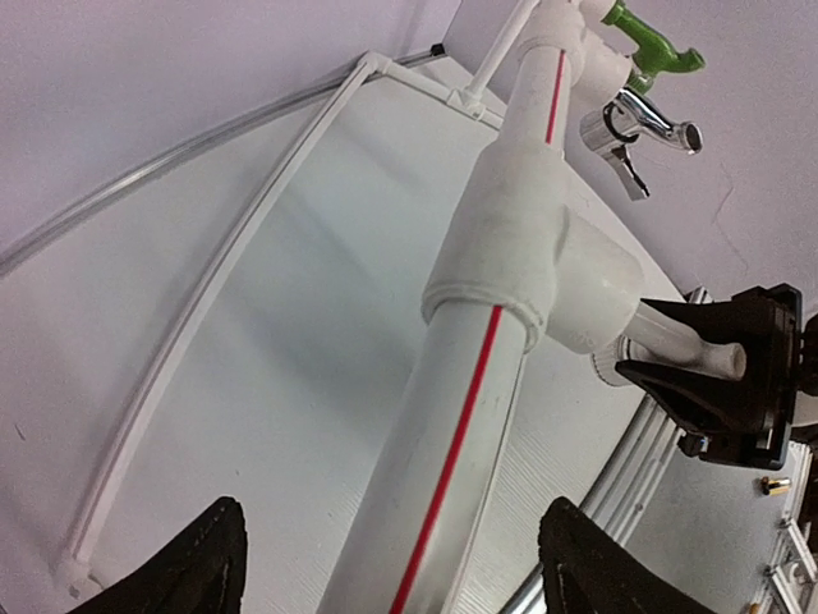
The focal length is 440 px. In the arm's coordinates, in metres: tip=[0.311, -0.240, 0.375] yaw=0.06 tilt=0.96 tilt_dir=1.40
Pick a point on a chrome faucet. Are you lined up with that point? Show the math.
Chrome faucet: pixel (615, 127)
Where the gripper would land if it went straight down: (399, 520)
Gap right in the image ≈ 0.139 m
Gap up in the image ≈ 0.200 m
Image right, in the arm's axes = (cos(yaw), sin(yaw)) = (cos(0.06), sin(0.06)) = (0.998, 0.060)
Image up, in the arm's axes = (-sin(yaw), cos(yaw)) = (-0.060, 0.998)
Move = gap right × image right + gap up × image up = 0.139 × (0.998, 0.060) + 0.200 × (-0.060, 0.998) = (0.127, 0.208) m
New position = tip + move = (0.311, -0.240) + (0.127, 0.208) = (0.438, -0.032) m
Length of the move = √(0.127² + 0.208²) = 0.244 m
Lined up (within 0.02 m)? 0.244 ≥ 0.02, so no
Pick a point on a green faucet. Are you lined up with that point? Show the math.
Green faucet: pixel (657, 56)
Where the gripper would land if it went straight down: (399, 520)
Gap right in the image ≈ 0.223 m
Gap up in the image ≈ 0.315 m
Image right, in the arm's axes = (cos(yaw), sin(yaw)) = (cos(0.06), sin(0.06)) = (0.998, 0.060)
Image up, in the arm's axes = (-sin(yaw), cos(yaw)) = (-0.060, 0.998)
Move = gap right × image right + gap up × image up = 0.223 × (0.998, 0.060) + 0.315 × (-0.060, 0.998) = (0.204, 0.328) m
New position = tip + move = (0.311, -0.240) + (0.204, 0.328) = (0.515, 0.088) m
Length of the move = √(0.204² + 0.328²) = 0.386 m
Lined up (within 0.02 m)? 0.386 ≥ 0.02, so no
